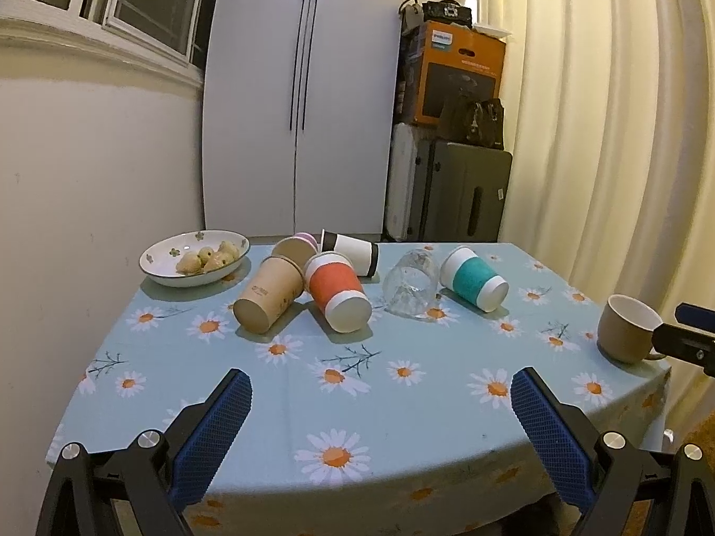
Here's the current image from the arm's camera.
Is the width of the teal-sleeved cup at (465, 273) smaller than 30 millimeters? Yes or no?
no

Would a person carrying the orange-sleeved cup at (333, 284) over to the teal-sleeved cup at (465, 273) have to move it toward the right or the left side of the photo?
right

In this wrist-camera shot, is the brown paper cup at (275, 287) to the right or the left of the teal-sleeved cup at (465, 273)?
left

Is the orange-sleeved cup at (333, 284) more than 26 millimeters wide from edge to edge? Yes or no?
yes

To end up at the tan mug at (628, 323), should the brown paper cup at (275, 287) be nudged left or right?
right

